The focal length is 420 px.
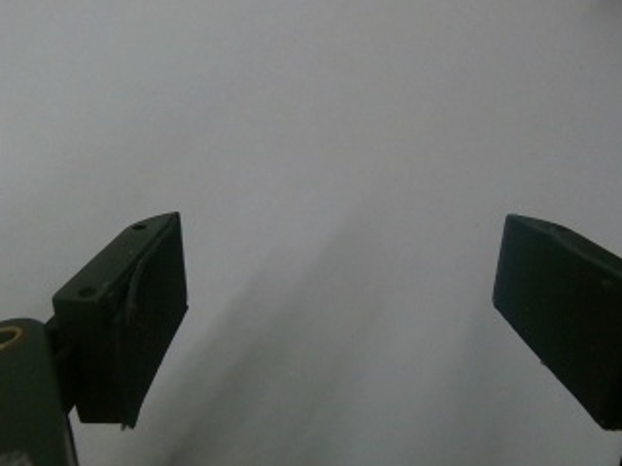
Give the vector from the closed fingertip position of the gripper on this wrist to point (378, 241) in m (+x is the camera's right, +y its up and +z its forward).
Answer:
(0.018, -0.001, 0.041)

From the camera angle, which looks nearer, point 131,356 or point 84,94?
point 131,356

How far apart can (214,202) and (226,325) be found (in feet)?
0.15

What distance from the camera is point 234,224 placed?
14.9 cm

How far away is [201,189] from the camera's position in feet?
0.50

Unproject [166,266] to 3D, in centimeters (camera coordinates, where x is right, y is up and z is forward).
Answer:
(-3.0, -0.7, 8.7)

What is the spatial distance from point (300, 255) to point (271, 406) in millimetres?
50

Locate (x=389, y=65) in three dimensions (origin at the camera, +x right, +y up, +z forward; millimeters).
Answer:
(35, 76, 191)

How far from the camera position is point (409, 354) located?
0.14 meters

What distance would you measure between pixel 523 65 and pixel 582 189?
6.8 cm

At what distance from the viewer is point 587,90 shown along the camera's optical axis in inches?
7.84

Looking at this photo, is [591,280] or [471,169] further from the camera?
[471,169]

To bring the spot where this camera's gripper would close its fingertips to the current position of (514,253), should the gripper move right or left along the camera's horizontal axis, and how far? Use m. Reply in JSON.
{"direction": "right", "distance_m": 0.039}

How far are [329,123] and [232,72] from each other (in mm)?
47

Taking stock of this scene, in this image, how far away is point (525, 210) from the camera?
6.54 inches

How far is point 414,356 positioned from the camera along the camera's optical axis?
13.7 cm

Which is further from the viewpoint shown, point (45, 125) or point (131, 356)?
point (45, 125)

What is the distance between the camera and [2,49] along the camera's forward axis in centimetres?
16.8

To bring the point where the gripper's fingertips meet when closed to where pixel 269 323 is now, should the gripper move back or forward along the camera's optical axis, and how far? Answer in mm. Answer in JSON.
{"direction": "forward", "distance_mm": 24}

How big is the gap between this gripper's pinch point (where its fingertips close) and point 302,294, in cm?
3.6

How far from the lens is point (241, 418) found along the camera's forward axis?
0.12 metres

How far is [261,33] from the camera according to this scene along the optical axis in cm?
18.9

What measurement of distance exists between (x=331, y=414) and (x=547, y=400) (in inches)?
2.76

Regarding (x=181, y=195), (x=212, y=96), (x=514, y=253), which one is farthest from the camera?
(x=212, y=96)

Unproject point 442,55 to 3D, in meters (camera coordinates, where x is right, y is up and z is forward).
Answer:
(0.061, 0.083, 0.198)

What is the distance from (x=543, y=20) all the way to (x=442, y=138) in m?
0.10

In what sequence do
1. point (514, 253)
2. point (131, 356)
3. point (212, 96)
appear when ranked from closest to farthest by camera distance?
point (131, 356), point (514, 253), point (212, 96)
